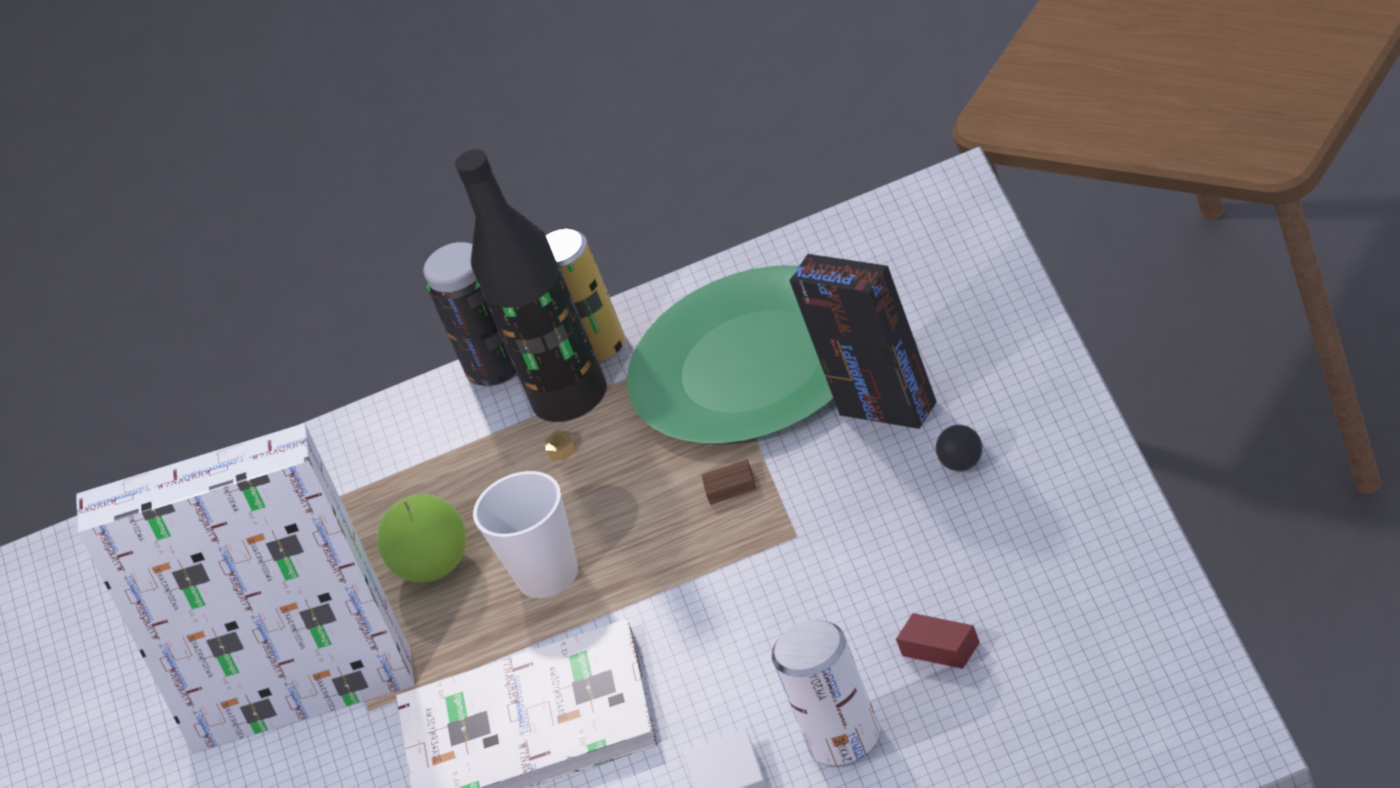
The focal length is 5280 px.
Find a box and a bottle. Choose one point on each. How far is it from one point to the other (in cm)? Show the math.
Box: pixel (245, 588), depth ≈ 471.4 cm
Bottle: pixel (529, 301), depth ≈ 492.5 cm
Difference across the image ≈ 35.8 cm
Depth difference = 492.5 - 471.4 = 21.1 cm
Straight-line distance = sqrt(difference across the image^2 + depth difference^2) = sqrt(35.8^2 + 21.1^2) = 41.6 cm
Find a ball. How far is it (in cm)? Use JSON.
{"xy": [959, 447], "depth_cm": 478.2}
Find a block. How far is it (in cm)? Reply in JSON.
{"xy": [728, 482], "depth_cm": 486.9}
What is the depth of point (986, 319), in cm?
495.5
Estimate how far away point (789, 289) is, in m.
5.05
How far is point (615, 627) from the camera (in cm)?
476.5
